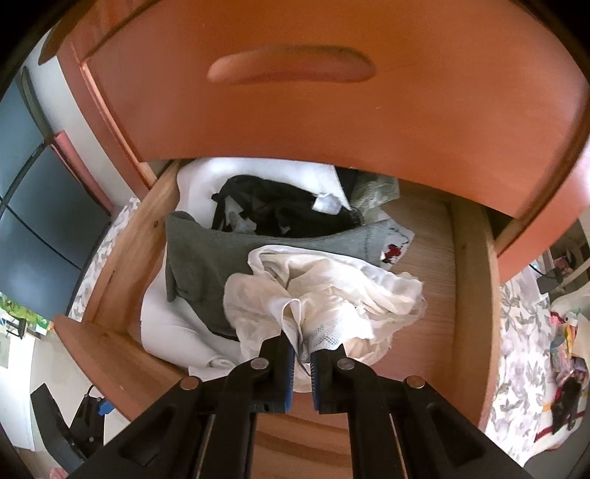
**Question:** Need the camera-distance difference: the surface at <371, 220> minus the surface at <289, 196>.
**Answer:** around 60 mm

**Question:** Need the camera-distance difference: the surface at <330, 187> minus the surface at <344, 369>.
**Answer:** around 89 mm

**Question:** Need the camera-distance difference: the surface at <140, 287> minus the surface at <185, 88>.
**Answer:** around 110 mm

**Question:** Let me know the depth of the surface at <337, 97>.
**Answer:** around 101 mm

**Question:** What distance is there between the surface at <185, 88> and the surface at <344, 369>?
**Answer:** around 189 mm

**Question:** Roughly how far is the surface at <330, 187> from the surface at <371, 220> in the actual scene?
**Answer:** around 83 mm

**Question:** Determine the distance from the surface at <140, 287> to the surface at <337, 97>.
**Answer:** around 270 mm

